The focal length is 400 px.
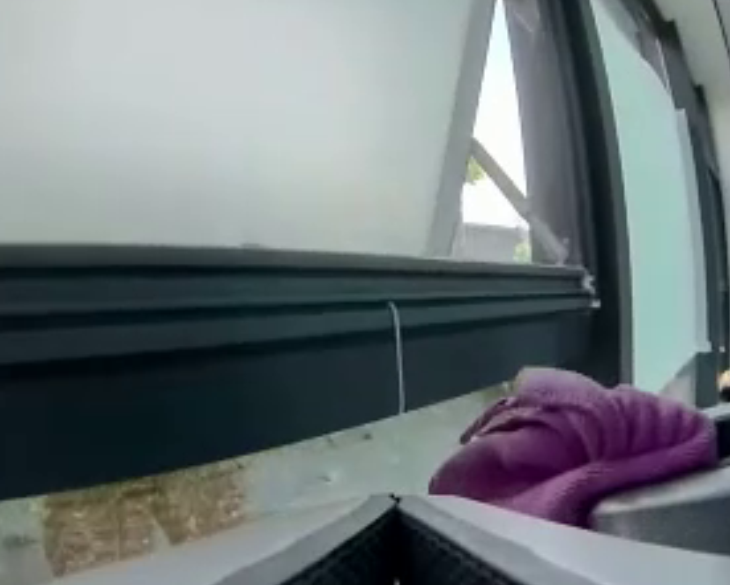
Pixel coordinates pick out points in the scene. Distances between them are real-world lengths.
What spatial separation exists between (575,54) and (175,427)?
71.4cm

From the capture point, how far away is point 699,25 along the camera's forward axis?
1.522m

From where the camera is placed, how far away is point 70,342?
0.168 meters

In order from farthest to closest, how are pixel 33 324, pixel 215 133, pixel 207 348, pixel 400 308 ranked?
pixel 215 133, pixel 400 308, pixel 207 348, pixel 33 324

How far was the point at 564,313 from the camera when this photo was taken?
46.9 centimetres

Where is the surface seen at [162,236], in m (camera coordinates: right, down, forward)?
(-0.226, -0.063, 0.422)

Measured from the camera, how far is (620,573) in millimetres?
57

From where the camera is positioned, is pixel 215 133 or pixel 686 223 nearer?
pixel 215 133

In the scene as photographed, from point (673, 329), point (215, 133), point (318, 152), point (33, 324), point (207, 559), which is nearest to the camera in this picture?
point (207, 559)

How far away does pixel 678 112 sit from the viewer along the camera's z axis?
1.589 metres

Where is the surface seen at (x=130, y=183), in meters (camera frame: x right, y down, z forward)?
(-0.251, -0.117, 0.392)

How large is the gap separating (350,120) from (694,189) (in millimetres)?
1941

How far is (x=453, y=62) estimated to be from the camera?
63.3 centimetres

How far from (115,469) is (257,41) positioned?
18.67 inches

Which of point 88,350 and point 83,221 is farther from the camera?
point 83,221

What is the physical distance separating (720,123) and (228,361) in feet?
10.958

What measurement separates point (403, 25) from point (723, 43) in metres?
2.540

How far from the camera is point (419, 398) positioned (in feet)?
1.060

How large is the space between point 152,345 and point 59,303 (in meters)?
0.050

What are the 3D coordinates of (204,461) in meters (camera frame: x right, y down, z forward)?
(-0.095, 0.099, 0.218)

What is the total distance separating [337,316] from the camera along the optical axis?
261 mm

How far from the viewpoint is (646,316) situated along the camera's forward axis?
1.020 metres

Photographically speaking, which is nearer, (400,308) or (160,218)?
(400,308)
